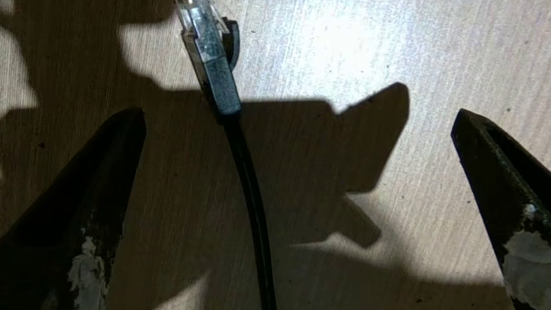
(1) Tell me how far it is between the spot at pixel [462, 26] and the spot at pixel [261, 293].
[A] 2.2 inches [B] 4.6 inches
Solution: [B]
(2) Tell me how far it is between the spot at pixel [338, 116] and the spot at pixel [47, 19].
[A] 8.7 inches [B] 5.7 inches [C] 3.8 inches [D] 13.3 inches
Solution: [C]
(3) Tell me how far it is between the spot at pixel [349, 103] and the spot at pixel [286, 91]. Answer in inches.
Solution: 0.9 inches.
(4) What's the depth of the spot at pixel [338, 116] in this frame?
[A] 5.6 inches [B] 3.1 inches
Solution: [A]
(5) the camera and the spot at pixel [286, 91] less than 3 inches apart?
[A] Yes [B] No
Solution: [B]
